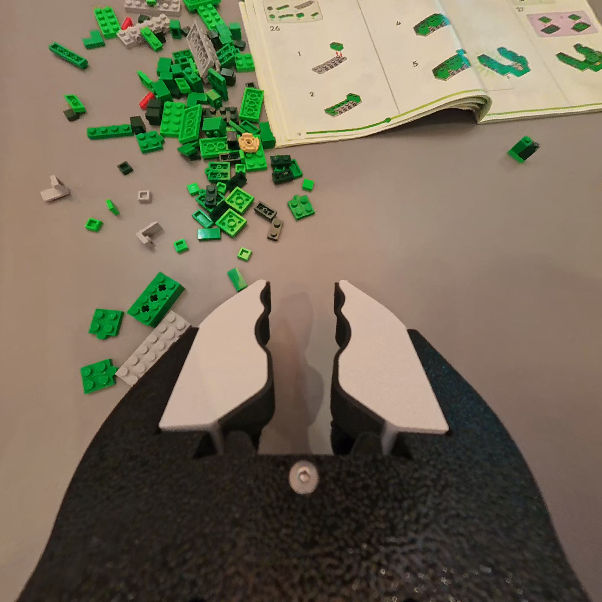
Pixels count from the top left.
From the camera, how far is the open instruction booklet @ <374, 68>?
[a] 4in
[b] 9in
[b] 9in
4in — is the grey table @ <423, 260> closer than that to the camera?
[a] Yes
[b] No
[b] No
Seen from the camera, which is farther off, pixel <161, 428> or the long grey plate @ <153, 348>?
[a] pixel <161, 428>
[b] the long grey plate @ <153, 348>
[b] the long grey plate @ <153, 348>
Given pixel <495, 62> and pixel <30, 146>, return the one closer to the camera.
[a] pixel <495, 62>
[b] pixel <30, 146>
[b] pixel <30, 146>
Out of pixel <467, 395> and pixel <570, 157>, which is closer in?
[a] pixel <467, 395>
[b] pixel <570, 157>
[a] pixel <467, 395>
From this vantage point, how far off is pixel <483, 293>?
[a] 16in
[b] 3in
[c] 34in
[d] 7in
[d] 7in
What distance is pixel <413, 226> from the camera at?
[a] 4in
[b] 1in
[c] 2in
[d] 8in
[d] 8in
